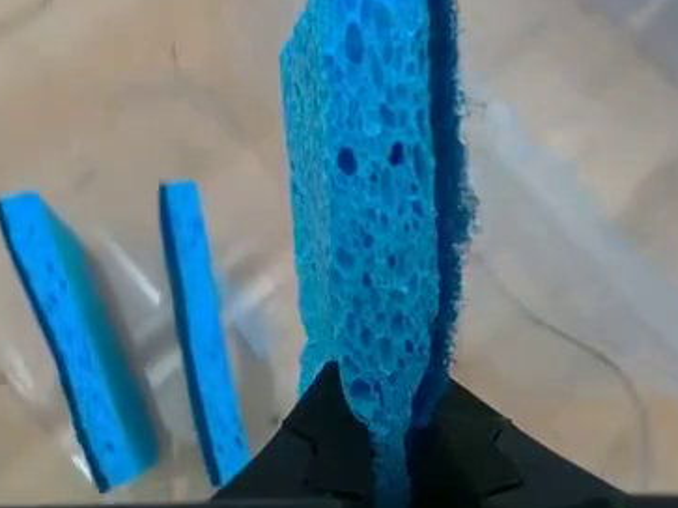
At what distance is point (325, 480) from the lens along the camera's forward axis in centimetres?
6.2

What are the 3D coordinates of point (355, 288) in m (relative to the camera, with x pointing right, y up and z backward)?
(0.002, -0.004, -0.070)

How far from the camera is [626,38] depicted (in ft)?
1.123

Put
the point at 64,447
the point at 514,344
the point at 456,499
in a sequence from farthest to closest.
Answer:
the point at 514,344
the point at 64,447
the point at 456,499

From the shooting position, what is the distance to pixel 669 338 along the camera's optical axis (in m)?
0.301

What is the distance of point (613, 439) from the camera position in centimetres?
28.3

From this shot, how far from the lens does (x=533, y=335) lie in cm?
29.0

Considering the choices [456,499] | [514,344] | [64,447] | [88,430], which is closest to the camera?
[456,499]

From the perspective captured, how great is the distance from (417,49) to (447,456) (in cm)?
4.5

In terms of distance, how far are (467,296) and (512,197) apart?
5.8 cm

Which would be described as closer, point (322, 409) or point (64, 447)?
point (322, 409)

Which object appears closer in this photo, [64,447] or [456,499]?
[456,499]

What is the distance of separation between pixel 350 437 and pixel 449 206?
30 mm

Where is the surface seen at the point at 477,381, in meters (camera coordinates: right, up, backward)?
(0.063, -0.059, -0.279)

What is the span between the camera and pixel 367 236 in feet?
0.228

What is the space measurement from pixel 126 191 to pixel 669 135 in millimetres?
283

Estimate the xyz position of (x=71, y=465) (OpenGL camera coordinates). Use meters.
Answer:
(-0.109, -0.087, -0.240)

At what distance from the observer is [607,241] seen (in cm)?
30.9

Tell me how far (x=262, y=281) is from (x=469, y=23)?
7.07 inches

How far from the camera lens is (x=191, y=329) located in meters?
0.199

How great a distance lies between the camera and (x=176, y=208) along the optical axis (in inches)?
8.15

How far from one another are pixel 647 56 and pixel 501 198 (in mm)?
127

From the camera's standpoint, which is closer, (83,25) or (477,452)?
(477,452)
